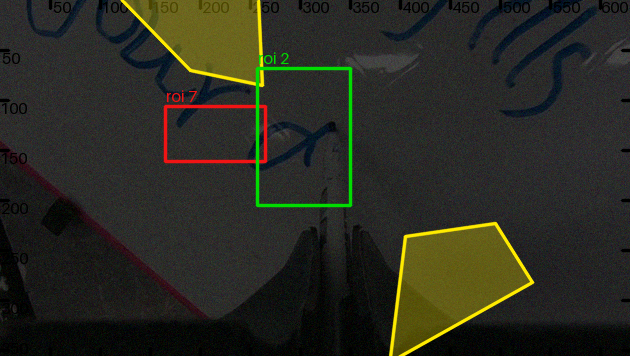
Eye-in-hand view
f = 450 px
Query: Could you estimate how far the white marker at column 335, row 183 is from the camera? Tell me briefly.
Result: Approximately 0.155 m.
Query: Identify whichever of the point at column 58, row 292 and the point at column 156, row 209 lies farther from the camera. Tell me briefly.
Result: I'd go with the point at column 58, row 292.
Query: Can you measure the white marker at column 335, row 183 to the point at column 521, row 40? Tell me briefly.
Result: Roughly 0.079 m in a straight line.
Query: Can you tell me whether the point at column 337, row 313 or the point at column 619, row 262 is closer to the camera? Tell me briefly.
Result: I'd say the point at column 337, row 313.
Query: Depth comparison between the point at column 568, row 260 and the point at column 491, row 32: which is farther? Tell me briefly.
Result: The point at column 568, row 260 is further away.
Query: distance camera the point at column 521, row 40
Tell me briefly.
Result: About 0.144 m.
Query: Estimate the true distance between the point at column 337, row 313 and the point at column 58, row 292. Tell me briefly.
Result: Estimated: 0.271 m.
